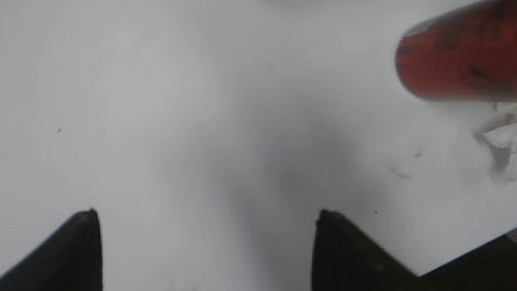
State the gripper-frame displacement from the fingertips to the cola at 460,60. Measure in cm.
13.2 right; 0.8 up; 14.8 forward
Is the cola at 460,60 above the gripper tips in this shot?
yes
